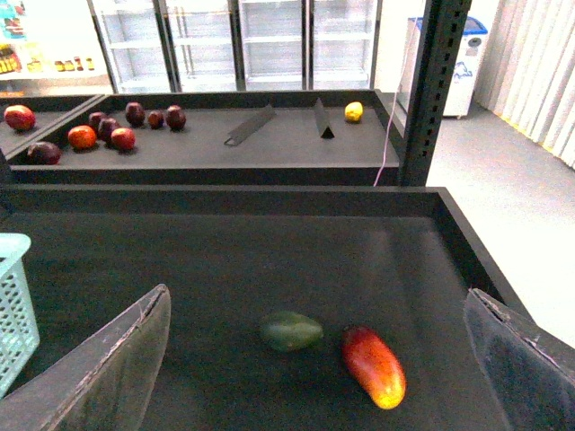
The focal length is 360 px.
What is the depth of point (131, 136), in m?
1.210
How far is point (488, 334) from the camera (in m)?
0.089
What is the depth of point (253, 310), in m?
0.609
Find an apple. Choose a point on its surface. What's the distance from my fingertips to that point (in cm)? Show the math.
Where the fingertips would meet: at (315, 300), depth: about 10.0 cm
Apple: at (19, 117), depth: about 138.2 cm
Forward = object depth - fingertip depth = 138.2 - 10.0 = 128.2 cm
Right of the fingertips: about -105.4 cm
Down from the fingertips: about -42.4 cm
Total distance = sqrt(forward^2 + right^2 + down^2) = sqrt(128.2^2 + (-105.4)^2 + (-42.4)^2) = 171.3 cm
